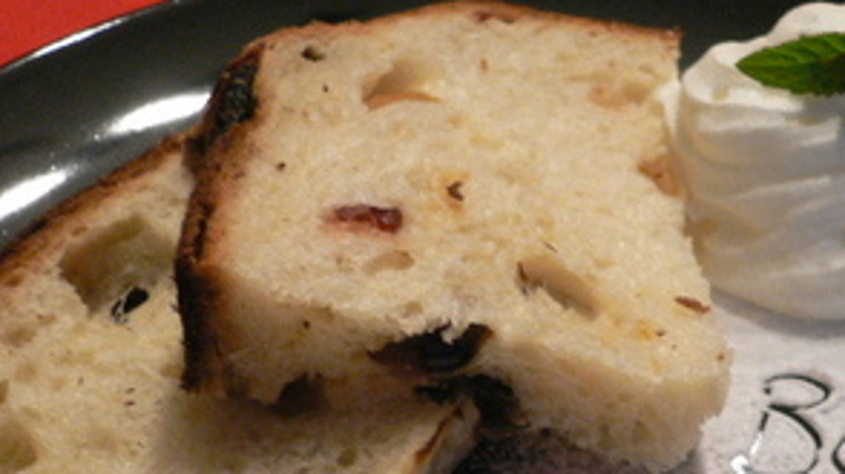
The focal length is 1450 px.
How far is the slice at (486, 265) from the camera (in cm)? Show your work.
Edges: (177, 282), (709, 285)
Physical span ≈ 9.2 cm
Apparent span = √((709 − 177)² + (285 − 282)²) = 532 px
Distance from the camera = focal length × physical span ÷ apparent span = 1450 × 9.2 ÷ 532 = 25.1 cm
